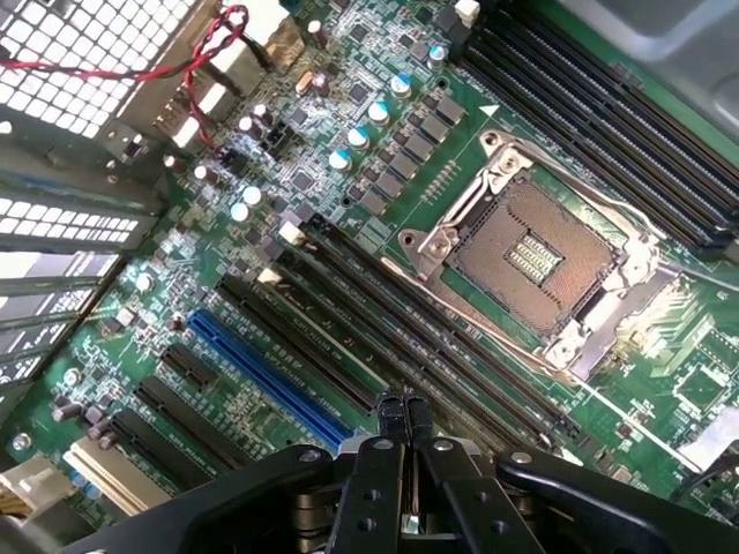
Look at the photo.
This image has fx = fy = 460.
- the empty CPU socket located at (537, 255) depth from viewpoint: 19.6 cm
- foreground pick, the ram located at (326, 332) vs the surface at (102, 201): the surface at (102, 201)
- the surface at (325, 388) z-depth: 20.7 cm
- range to the surface at (470, 139): 19.7 cm
- distance from camera to the surface at (96, 413): 21.3 cm
- the surface at (605, 146) camera depth: 19.2 cm
